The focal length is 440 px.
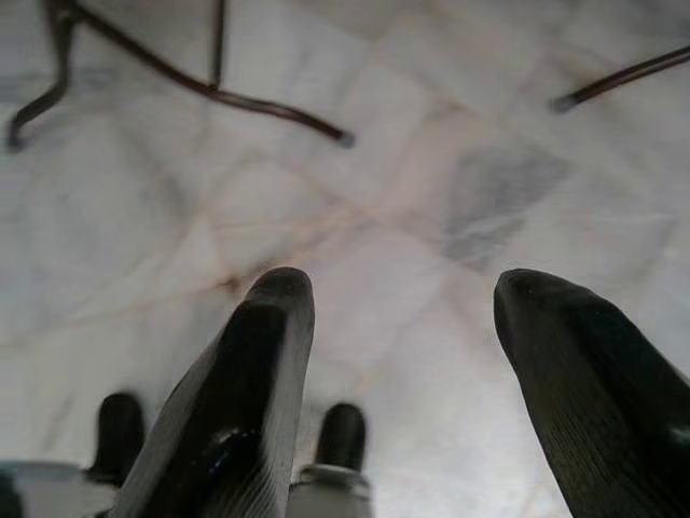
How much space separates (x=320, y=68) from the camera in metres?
0.829

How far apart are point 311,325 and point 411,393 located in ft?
1.931

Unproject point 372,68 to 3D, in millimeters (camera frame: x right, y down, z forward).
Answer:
(52, -356, 823)

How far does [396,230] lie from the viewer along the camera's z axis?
722 millimetres

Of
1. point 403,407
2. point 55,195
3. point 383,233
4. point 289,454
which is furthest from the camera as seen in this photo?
point 55,195

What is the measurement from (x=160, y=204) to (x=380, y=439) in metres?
0.552

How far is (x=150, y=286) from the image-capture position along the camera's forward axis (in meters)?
0.739

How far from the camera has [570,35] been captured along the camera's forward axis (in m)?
0.821

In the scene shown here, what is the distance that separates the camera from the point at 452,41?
2.717 ft

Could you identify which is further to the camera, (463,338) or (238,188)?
(238,188)

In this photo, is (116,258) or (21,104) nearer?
(116,258)

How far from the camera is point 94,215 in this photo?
0.804 meters

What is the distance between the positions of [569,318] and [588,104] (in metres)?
0.885

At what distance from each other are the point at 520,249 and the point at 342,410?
14.97 inches

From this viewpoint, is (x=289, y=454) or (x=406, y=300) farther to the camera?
(x=406, y=300)

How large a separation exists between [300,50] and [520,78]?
421 millimetres

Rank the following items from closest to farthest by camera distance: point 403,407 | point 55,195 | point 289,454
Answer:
point 289,454
point 403,407
point 55,195

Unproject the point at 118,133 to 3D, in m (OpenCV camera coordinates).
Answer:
(-0.439, -0.237, 0.836)

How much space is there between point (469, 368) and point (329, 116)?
502 mm

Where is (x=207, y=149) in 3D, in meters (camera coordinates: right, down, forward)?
(-0.256, -0.198, 0.807)

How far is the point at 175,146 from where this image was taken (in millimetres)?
817

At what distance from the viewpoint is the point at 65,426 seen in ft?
2.200

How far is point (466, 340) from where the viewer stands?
65.9 cm
